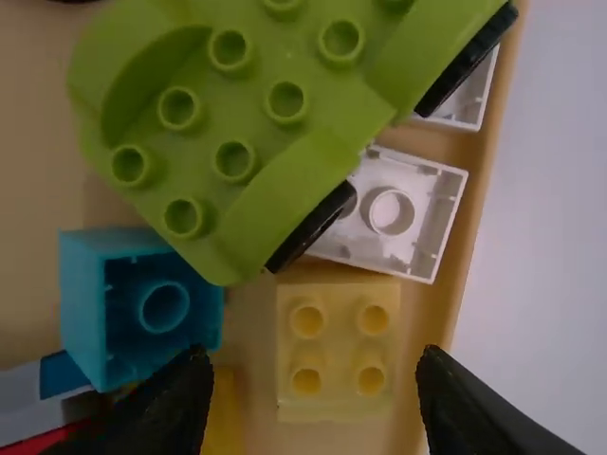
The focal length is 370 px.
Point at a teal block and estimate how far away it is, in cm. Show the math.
Position in the image: (141, 303)
Edge pixels: (60, 311), (222, 308)
Apparent size = √((222 − 60)² + (311 − 308)²) = 162 px
Actual size ≈ 4.0 cm
Distance = focal length × actual size / apparent size = 370 × 4.0 / 162 = 9.1 cm
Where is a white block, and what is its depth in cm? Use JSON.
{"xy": [394, 212], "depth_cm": 10.1}
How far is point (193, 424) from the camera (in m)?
0.083
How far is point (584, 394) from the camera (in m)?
0.129
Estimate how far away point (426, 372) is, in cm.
8.9
